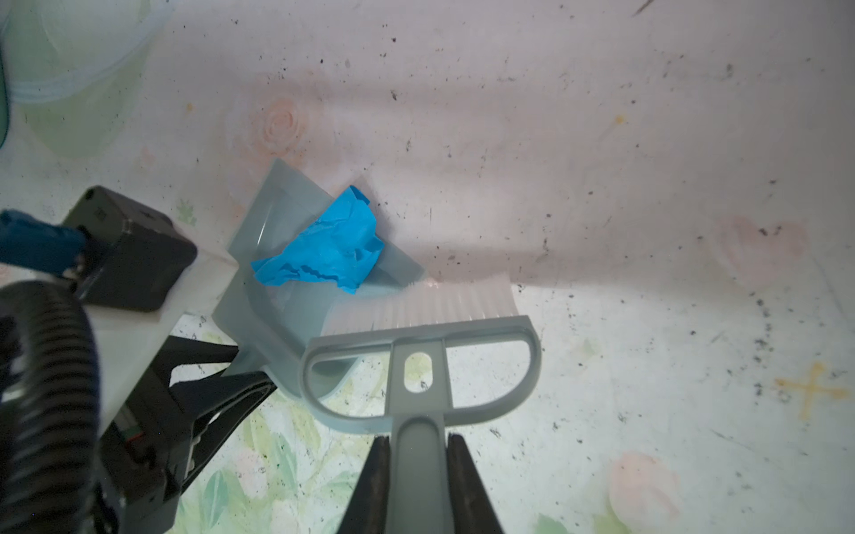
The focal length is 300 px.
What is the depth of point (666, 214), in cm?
15.1
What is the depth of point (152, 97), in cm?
24.4
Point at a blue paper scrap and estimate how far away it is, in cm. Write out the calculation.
Pixel: (334, 252)
Edges: (305, 230), (353, 293)
Size in the image = sqrt((353 - 305)**2 + (293 - 230)**2) = 79 px
Actual size ~ 5.0 cm
Depth = focal length * actual size / size in the image = 300 * 5.0 / 79 = 19.0 cm
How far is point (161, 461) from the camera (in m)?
0.13
